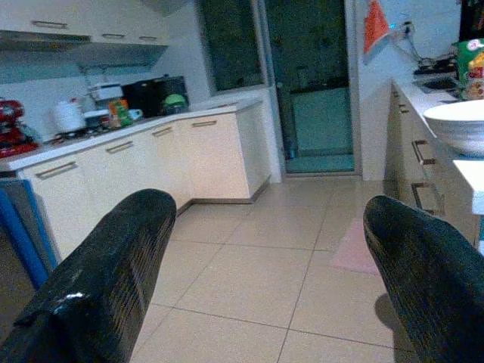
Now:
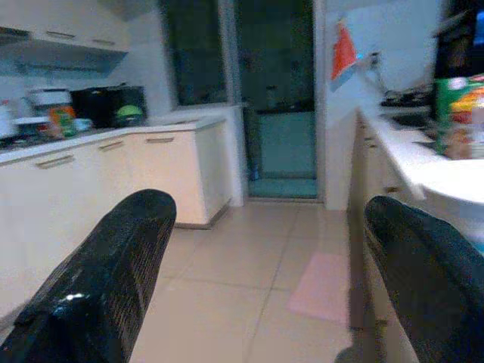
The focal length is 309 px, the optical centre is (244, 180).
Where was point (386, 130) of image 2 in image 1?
[417, 95]
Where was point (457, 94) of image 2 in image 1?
[474, 54]
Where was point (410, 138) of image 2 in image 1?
[437, 98]
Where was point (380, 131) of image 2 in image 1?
[412, 97]
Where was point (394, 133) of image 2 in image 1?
[424, 97]
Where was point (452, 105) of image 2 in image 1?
[469, 63]
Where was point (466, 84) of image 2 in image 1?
[480, 44]
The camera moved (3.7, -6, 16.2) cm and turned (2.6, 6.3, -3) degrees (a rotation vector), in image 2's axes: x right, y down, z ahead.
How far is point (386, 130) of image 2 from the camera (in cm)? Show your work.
Match in image 1: (417, 95)
Lens distortion: small
Corrected for the turn = (417, 95) rotated by (-2.6, -6.3, 3) degrees = (377, 122)
Shift in x = 377 − 386 = -9 px, too small to triangulate
Depth ≈ 100.1 cm
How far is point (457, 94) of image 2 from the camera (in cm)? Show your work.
Match in image 1: (474, 54)
Lens distortion: small
Corrected for the turn = (474, 54) rotated by (-2.6, -6.3, 3) degrees = (427, 89)
Shift in x = 427 − 457 = -30 px
Pixels from centre = 427 − 244 = 183 px
Depth = (focal length × move right − pixels from centre × move ahead) / shift = (309 × 3.7 − 183 × 16.2) / (-30) = (1143.3 − 2964.6) / (-30) = -1821.3 / (-30) = 60.7 cm
